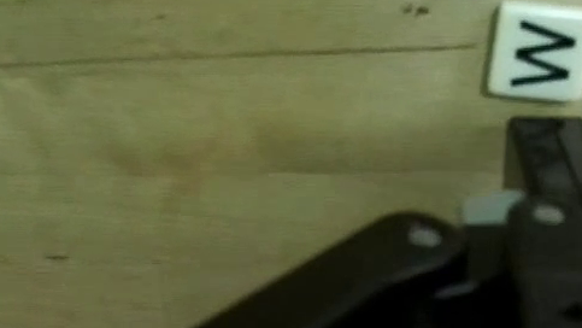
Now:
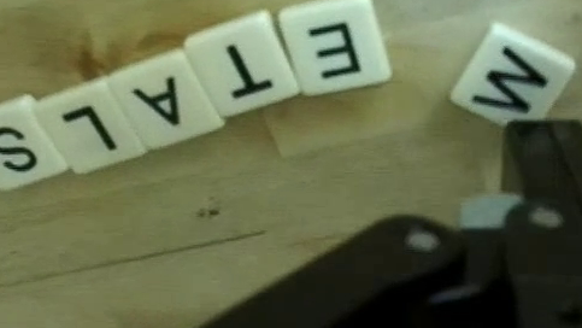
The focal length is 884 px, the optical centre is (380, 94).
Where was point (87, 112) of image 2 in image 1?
out of view
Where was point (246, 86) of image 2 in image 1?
out of view
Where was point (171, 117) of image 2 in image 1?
out of view
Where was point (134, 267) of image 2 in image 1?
[300, 62]
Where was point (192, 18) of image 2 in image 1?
out of view
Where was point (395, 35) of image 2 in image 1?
out of view
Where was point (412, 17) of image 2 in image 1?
out of view
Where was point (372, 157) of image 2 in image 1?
out of view
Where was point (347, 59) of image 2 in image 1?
out of view
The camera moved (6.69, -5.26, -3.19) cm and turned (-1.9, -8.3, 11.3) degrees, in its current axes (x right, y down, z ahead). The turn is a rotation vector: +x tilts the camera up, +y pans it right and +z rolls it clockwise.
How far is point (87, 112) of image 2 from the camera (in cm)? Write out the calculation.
In image 1: out of view, so can't triangulate
Depth ≈ 18.6 cm
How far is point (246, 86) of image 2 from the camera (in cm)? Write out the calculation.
In image 1: out of view, so can't triangulate
Depth ≈ 18.0 cm
